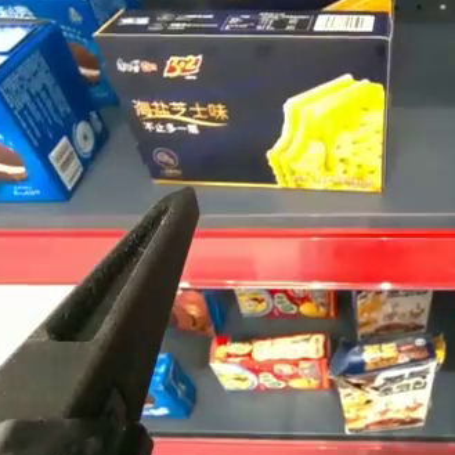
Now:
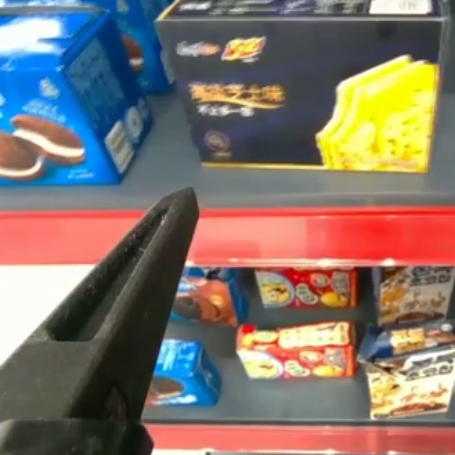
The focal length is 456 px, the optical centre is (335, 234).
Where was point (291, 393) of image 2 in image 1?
[265, 406]
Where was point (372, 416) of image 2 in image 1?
[347, 431]
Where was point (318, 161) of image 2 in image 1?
[271, 179]
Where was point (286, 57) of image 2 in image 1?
[228, 75]
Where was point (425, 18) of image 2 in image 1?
[369, 36]
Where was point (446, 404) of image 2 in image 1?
[422, 419]
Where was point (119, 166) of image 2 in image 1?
[67, 183]
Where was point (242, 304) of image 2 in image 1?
[219, 314]
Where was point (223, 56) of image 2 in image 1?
[165, 72]
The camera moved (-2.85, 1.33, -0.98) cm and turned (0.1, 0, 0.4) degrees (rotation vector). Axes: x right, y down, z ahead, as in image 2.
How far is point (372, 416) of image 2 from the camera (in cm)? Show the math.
Match in image 1: (347, 431)
Lens distortion: small
With the camera's turn undone = (347, 431) rotated by (-0.1, 0, -0.4) degrees = (348, 432)
Shift in x = 348 - 372 = -24 px
Pixels from centre = 348 - 335 = 13 px
Depth = (focal length * move right - pixels from centre * move ahead) / shift = (456 * (-2.85) - 13 * (-0.98)) / (-24) = (-1299.6 - (-12.74)) / (-24) = -1286.86 / (-24) = 53.6 cm
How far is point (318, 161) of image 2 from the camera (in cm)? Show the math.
Match in image 1: (271, 179)
Lens distortion: small
With the camera's turn undone = (271, 179) rotated by (-0.1, 0, -0.4) degrees = (271, 180)
Shift in x = 271 - 318 = -47 px
Pixels from centre = 271 - 335 = -64 px
Depth = (focal length * move right - pixels from centre * move ahead) / shift = (456 * (-2.85) - (-64) * (-0.98)) / (-47) = (-1299.6 - 62.72) / (-47) = -1362.32 / (-47) = 29.0 cm
